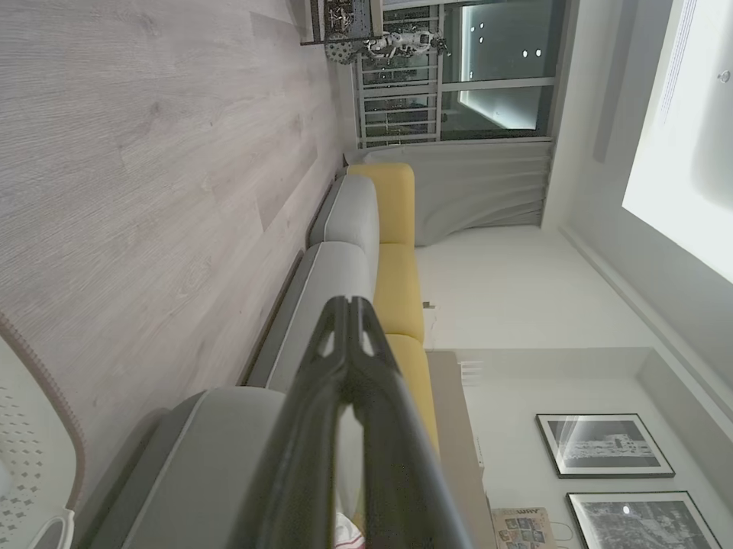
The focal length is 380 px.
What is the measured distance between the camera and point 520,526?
171.6 cm

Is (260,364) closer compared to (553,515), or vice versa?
(260,364)

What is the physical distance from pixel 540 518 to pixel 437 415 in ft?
2.15

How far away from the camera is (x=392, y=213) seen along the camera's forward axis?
3.14m

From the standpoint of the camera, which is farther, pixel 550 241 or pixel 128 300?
pixel 550 241

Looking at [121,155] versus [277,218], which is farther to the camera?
[277,218]

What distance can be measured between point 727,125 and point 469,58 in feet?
7.07

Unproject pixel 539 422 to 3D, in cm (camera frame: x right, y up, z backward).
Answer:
(108.6, -93.5, -239.1)

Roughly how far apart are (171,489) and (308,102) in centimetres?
214.9

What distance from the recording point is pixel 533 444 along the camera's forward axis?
2266mm

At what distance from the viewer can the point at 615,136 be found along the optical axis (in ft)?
10.93

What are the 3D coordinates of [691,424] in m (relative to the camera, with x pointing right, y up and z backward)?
(1.920, -0.890, -2.197)

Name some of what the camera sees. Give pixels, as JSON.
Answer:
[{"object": "window", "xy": [498, 45]}]

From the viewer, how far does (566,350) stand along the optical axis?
101.07 inches

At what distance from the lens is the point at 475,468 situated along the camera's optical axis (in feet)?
5.94

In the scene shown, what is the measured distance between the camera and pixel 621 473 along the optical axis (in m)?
2.10

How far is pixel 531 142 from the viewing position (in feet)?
12.26

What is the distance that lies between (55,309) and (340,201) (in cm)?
195.7
